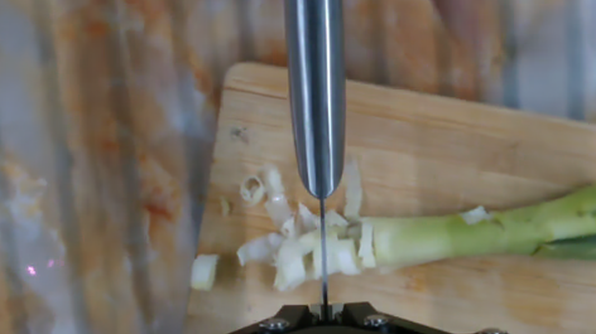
the point at (413, 95) depth from viewpoint - 33.5 cm
camera-to-point at (275, 223) distance - 34.2 cm
camera depth of the point at (119, 177) - 36.3 cm
